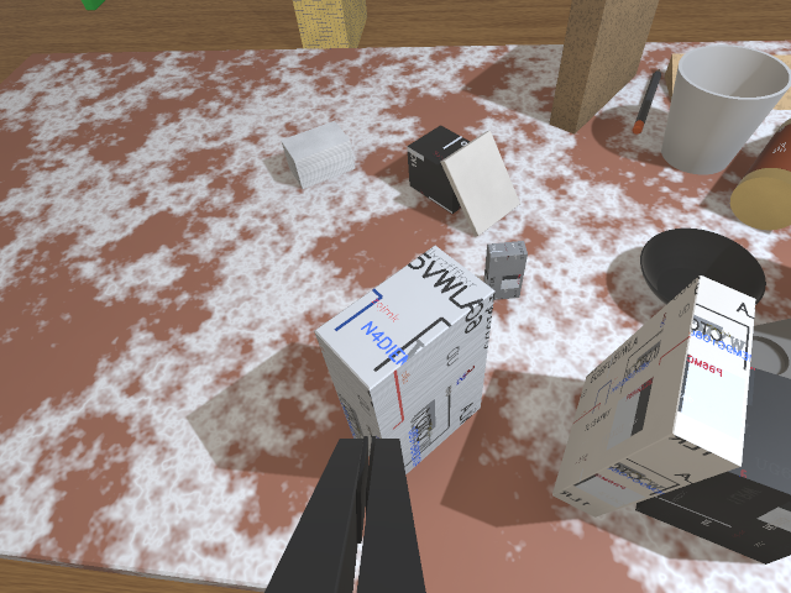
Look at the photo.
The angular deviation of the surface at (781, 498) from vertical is 1°.
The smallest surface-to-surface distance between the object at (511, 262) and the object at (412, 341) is 8 cm.
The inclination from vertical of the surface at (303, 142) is 90°.
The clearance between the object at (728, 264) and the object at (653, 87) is 17 cm.
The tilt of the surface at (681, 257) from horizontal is 49°.
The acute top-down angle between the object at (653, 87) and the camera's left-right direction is 63°.
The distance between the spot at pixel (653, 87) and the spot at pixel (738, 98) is 17 cm.
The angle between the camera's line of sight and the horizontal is 52°.
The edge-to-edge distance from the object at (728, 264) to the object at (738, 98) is 11 cm.
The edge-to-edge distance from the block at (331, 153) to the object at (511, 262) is 21 cm.
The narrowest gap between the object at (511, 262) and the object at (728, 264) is 9 cm.
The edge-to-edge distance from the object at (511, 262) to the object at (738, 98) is 21 cm.
